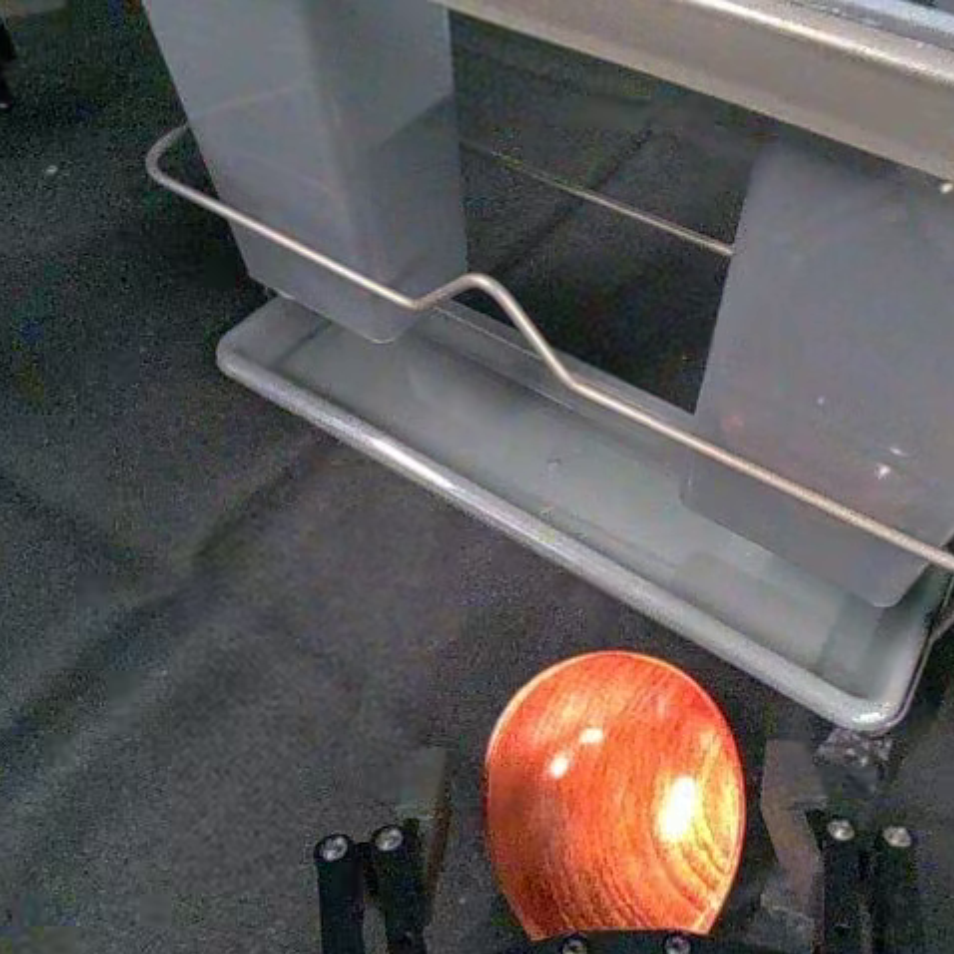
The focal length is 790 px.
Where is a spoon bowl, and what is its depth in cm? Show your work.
Position in the image: (613, 791)
Edges: (483, 799), (744, 789)
Span in pixels = √((744 − 483)² + (799 − 789)²) = 261 px
Physical span ≈ 6.0 cm
Depth = focal length × physical span ÷ span in pixels = 790 × 6.0 ÷ 261 = 18.2 cm
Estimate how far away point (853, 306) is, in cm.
12.9
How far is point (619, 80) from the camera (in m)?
0.385
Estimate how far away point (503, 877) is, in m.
0.175
